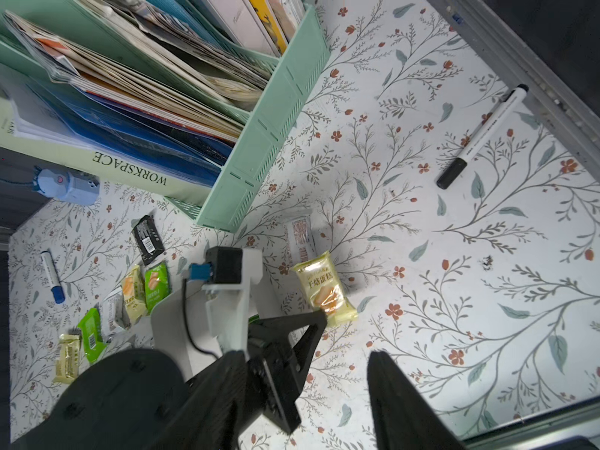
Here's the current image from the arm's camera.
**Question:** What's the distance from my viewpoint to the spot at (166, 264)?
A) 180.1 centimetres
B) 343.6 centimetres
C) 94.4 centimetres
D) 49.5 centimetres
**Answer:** D

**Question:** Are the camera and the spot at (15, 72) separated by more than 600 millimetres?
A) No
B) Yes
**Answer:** A

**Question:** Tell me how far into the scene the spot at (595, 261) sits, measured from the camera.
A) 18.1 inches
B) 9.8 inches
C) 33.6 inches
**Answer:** B

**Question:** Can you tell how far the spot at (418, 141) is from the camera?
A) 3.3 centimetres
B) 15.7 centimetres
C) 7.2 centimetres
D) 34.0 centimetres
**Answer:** D

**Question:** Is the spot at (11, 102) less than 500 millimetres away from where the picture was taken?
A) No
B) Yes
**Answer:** B

